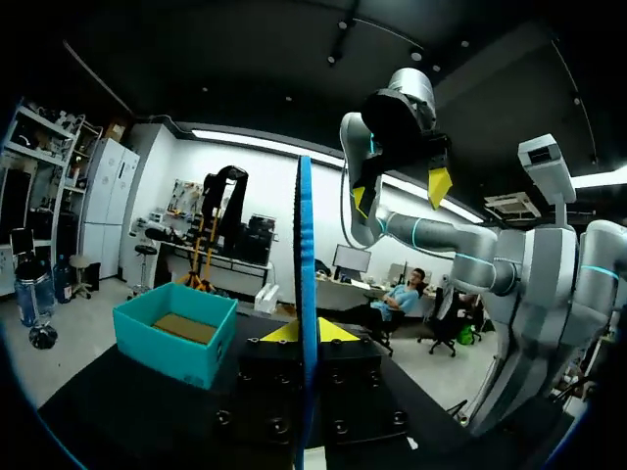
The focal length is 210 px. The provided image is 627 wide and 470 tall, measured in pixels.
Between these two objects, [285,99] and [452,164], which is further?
[452,164]

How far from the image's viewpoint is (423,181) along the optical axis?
328.2 centimetres

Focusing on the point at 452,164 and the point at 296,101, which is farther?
the point at 452,164

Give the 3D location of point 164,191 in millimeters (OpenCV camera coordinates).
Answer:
(-2637, -869, 2936)

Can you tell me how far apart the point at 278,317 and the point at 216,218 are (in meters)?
1.793

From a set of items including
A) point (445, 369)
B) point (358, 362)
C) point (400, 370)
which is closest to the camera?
point (358, 362)

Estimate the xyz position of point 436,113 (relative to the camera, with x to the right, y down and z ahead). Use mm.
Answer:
(1676, -1711, 2022)

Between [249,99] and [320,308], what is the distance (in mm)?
3707

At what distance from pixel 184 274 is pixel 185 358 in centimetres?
307.6

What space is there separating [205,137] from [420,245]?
11.855ft

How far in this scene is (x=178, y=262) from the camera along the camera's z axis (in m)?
2.842

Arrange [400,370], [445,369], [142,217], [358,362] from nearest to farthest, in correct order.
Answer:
[358,362]
[400,370]
[445,369]
[142,217]

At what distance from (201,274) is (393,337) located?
316.6cm

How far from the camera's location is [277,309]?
2.708m

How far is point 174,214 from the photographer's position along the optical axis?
292.9cm

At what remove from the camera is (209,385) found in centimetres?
37.2

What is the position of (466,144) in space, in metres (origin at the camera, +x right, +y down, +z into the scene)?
(2.438, -1.507, 2.319)

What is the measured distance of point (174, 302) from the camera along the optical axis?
683 millimetres

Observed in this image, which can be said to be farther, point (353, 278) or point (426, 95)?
point (353, 278)

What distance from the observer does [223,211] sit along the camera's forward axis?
2908mm

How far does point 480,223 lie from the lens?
359.4 centimetres

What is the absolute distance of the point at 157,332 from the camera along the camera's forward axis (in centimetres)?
34.4

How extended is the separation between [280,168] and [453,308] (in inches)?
135.82
